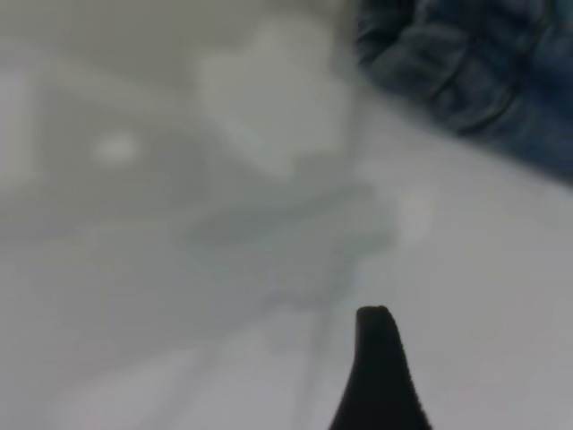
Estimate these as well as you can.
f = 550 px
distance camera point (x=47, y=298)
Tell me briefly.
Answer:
154 mm from the camera.
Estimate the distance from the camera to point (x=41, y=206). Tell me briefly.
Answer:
Close to 149 mm.
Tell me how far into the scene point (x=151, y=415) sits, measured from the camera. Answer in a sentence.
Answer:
It's 168 mm away.
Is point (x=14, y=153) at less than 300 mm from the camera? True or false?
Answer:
True.
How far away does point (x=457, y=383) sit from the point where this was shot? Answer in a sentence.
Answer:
Its depth is about 203 mm.
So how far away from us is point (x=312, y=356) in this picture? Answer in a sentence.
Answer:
Point (x=312, y=356) sits about 183 mm away.
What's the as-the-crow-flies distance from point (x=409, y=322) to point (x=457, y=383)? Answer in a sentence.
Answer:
That's roughly 33 mm.
